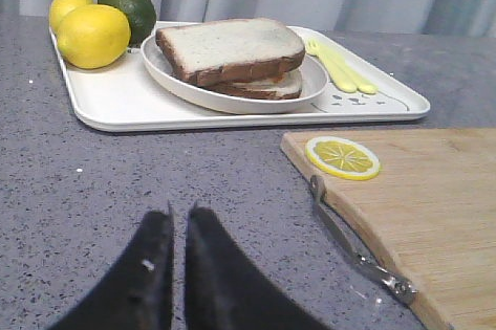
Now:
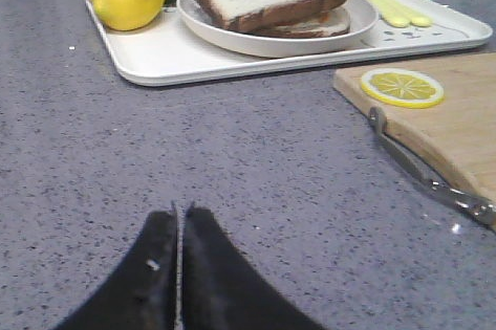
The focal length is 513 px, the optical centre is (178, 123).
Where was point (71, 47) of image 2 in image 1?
[30, 81]
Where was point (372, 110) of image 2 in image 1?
[313, 178]
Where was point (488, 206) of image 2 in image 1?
[407, 287]
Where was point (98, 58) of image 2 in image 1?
[56, 95]
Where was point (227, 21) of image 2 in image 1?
[187, 74]
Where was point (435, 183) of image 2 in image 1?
[363, 259]
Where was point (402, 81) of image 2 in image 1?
[343, 151]
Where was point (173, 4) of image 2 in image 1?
[137, 46]
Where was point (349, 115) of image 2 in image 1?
[292, 179]
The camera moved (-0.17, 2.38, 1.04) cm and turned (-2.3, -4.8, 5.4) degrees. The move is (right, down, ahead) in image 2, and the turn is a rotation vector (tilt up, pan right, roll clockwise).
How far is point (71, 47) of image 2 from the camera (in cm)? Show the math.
In image 1: (30, 81)
Lens distortion: small
With the camera's turn undone = (30, 81) rotated by (2.3, 4.8, -5.4) degrees = (71, 73)
Disparity in y = 73 - 47 = 26 px
Pixels from centre = 73 - 123 = -50 px
Depth = (focal length * move down - pixels from centre * move ahead) / disparity = (513 * 2.38 - (-50) * 1.04) / 26 = (1220.94 - (-52)) / 26 = 1272.94 / 26 = 49.0 cm
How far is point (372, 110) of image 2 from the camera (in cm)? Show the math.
In image 1: (313, 178)
Lens distortion: small
With the camera's turn undone = (313, 178) rotated by (2.3, 4.8, -5.4) degrees = (363, 143)
Disparity in y = 143 - 110 = 33 px
Pixels from centre = 143 - 123 = 20 px
Depth = (focal length * move down - pixels from centre * move ahead) / disparity = (513 * 2.38 - 20 * 1.04) / 33 = (1220.94 - 20.8) / 33 = 1200.14 / 33 = 36.4 cm
